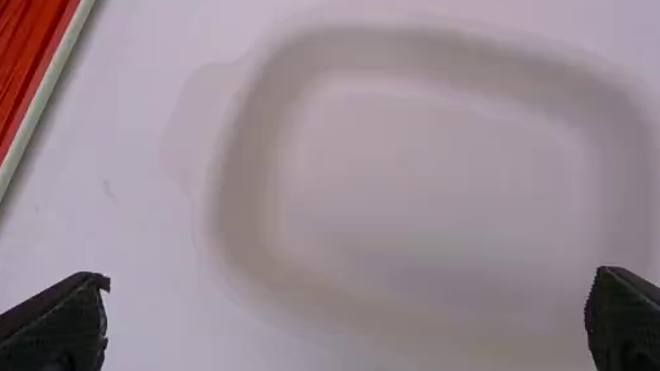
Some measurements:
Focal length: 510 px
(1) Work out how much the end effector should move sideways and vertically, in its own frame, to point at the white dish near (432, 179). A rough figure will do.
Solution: 4 cm right / 6 cm down
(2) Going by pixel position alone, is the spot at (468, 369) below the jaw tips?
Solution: yes
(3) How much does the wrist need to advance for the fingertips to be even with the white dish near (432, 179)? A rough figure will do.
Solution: 14 cm
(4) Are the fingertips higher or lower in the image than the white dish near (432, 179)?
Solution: lower
